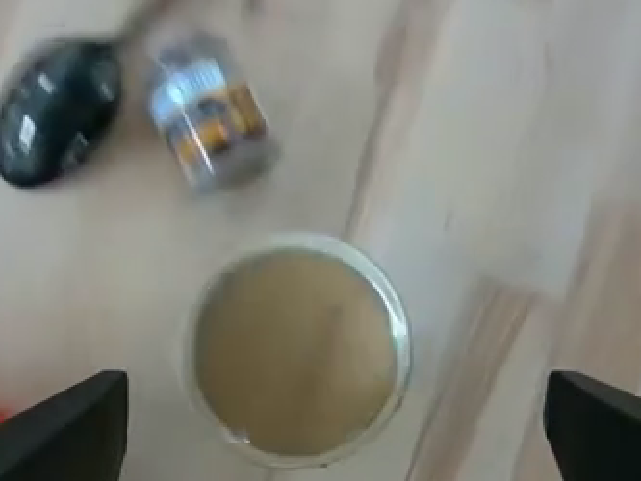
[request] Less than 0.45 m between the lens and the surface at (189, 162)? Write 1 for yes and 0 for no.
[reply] 1
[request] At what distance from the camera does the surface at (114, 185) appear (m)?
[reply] The distance from the camera to the surface at (114, 185) is 0.260 m.
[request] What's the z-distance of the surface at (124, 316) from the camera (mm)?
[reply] The range from the camera to the surface at (124, 316) is 254 mm.
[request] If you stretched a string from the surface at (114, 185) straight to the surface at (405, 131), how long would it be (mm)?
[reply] Measured in 3D, the distance from the surface at (114, 185) to the surface at (405, 131) is 127 mm.
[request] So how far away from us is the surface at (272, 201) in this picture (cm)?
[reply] The depth of the surface at (272, 201) is 26.7 cm.
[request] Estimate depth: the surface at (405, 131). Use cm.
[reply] The distance from the camera to the surface at (405, 131) is 27.8 cm.
